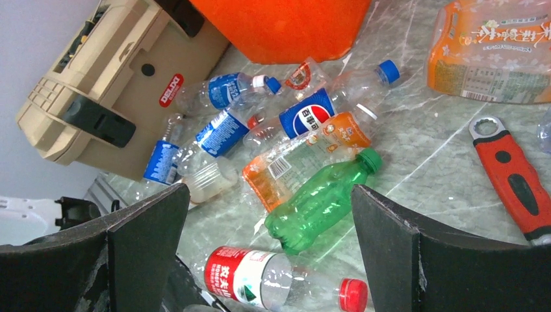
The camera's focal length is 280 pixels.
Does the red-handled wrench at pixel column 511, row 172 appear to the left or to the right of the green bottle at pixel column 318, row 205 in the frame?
right
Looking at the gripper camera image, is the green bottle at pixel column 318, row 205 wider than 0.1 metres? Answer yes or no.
No
